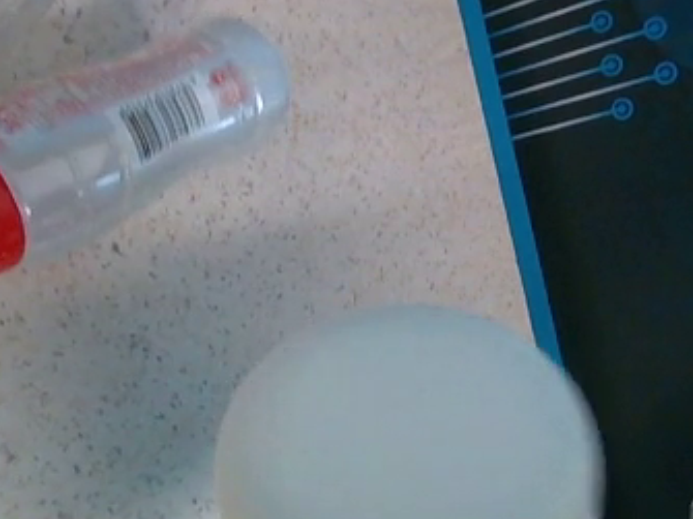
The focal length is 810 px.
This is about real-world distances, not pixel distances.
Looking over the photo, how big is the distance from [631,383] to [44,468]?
517 mm

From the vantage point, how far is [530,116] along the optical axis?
0.685 metres

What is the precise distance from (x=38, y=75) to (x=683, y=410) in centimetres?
55.3

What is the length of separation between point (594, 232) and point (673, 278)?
71 millimetres

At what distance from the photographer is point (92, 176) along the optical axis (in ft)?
0.807

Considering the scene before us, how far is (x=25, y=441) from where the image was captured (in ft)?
0.890

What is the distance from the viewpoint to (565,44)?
0.660 m

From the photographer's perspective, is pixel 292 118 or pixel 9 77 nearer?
pixel 9 77

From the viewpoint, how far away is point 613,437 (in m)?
0.680

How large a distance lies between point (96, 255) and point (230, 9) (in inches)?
6.25

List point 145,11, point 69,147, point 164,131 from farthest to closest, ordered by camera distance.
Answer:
point 145,11 > point 164,131 > point 69,147

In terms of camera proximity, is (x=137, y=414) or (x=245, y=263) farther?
(x=245, y=263)

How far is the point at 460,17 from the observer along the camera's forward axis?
63.4cm

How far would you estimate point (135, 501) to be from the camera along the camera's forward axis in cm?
30.4

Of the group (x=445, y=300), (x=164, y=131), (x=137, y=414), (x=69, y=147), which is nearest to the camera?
(x=69, y=147)

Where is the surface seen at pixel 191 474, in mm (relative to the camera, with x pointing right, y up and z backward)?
(-62, -86, -328)

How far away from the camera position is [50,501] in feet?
0.904

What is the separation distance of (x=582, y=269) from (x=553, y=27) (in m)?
0.204

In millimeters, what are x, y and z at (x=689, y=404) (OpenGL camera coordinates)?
(273, -115, -644)

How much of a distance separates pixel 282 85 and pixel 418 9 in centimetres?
29.3

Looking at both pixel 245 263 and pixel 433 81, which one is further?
pixel 433 81

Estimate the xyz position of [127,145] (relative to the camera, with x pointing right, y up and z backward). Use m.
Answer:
(-0.070, 0.036, -0.255)

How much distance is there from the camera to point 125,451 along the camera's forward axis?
0.303 meters
